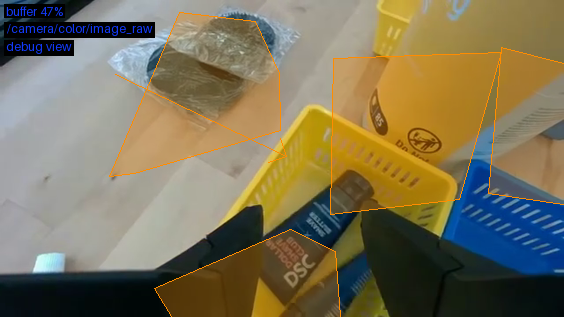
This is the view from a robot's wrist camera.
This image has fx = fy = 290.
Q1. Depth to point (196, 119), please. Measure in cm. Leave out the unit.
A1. 25.9

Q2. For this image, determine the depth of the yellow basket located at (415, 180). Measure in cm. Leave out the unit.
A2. 19.7

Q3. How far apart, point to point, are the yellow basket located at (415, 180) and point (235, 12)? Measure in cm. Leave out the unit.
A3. 25.5

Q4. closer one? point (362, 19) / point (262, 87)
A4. point (262, 87)

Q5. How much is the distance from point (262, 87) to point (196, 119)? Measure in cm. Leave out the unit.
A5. 7.1

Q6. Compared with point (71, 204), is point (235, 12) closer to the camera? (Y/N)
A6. N

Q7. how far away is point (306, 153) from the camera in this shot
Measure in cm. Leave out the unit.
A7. 23.4

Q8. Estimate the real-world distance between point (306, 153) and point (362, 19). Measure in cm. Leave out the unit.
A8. 20.2

